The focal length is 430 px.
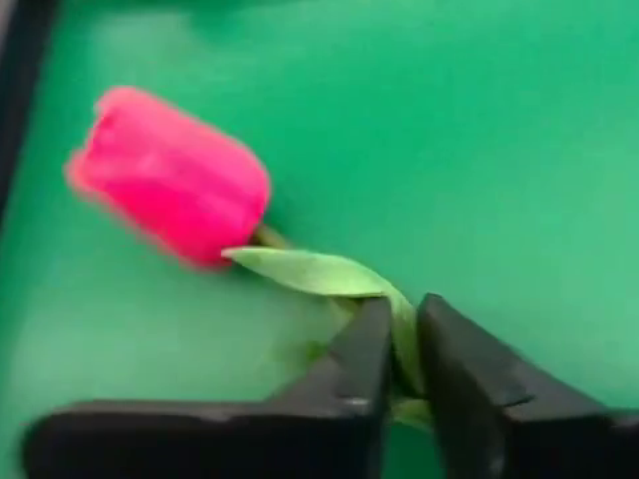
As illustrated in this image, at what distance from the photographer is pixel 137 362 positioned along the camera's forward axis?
4.08 inches

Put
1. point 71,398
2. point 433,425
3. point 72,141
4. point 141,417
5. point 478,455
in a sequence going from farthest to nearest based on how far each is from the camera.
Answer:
point 72,141 > point 71,398 > point 433,425 > point 478,455 > point 141,417

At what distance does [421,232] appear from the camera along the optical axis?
0.101 metres

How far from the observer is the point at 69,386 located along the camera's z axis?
0.345 ft

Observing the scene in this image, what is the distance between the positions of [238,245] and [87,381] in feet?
0.158

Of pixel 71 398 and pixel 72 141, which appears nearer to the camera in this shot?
pixel 71 398

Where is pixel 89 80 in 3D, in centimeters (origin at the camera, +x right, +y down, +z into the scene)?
(-6.8, -4.7, 13.3)

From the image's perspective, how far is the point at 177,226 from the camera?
0.097 metres

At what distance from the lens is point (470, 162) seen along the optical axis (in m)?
0.104

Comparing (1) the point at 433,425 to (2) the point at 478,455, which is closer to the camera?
(2) the point at 478,455

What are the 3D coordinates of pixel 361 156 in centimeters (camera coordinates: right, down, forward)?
(1.1, -2.1, 11.0)

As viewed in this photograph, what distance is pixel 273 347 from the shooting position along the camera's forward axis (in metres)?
0.099

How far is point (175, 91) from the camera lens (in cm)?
12.7

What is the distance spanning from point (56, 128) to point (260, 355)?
0.091 meters

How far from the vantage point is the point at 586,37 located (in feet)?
0.352

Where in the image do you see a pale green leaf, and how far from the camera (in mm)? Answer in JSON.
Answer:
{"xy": [316, 272], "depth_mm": 98}

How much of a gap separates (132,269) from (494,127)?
0.097m

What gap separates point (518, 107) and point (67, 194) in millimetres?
122

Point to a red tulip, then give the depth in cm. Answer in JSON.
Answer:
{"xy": [169, 173], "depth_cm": 9.4}
